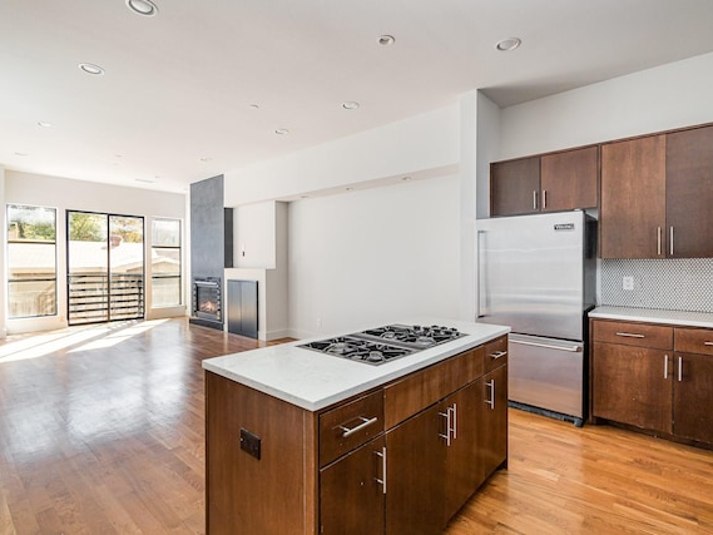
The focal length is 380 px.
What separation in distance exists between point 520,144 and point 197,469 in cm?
412

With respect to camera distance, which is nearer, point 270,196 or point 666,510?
point 666,510

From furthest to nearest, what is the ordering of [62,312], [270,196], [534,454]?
[62,312] > [270,196] > [534,454]

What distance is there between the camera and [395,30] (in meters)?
2.76

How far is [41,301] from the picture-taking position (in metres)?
7.63

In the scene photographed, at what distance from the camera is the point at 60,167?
273 inches

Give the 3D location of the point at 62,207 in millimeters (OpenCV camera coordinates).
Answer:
(-5845, -1197, 7766)

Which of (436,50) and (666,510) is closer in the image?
(666,510)

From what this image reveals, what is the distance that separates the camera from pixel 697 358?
2.64 meters

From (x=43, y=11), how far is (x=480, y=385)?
366cm

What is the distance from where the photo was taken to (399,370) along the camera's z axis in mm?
1546

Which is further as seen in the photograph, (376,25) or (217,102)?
(217,102)

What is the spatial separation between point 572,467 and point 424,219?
320cm

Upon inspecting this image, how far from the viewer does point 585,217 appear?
123 inches

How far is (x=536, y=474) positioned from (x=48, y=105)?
5.66 metres

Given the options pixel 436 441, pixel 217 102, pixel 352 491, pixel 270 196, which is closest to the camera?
pixel 352 491

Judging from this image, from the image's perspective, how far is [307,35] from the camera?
2840mm

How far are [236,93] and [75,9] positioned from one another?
1.44 m

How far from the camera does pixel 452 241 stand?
4.68 m

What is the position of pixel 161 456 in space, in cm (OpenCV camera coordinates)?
(-137, 133, 272)

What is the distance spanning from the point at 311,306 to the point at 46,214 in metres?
5.68

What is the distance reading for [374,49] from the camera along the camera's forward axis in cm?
301

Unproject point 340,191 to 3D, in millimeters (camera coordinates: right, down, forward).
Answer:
(-235, -1137, 5699)
